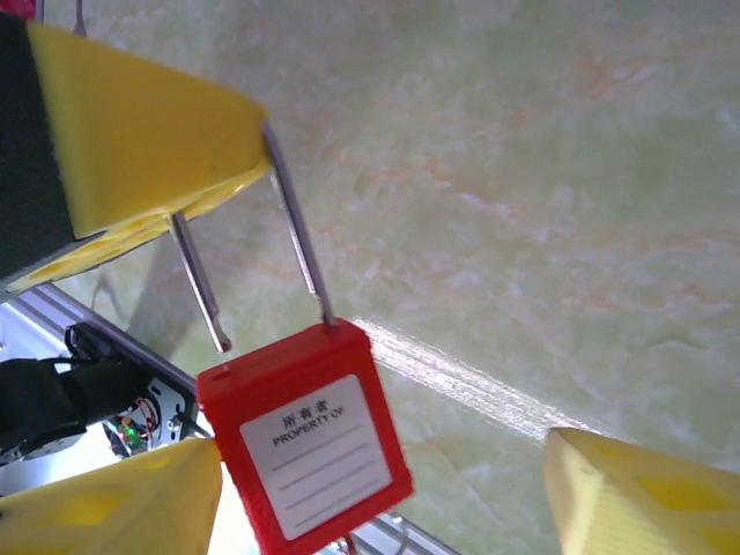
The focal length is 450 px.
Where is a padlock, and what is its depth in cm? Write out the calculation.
Pixel: (296, 411)
Endpoints: (198, 375), (335, 318)
Apparent span = √((335 - 198)² + (375 - 318)²) = 148 px
Real span ≈ 3.4 cm
Depth = focal length × real span / apparent span = 450 × 3.4 / 148 = 10.3 cm
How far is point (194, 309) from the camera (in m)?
0.45
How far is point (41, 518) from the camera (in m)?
0.07
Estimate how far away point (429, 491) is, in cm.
35.1
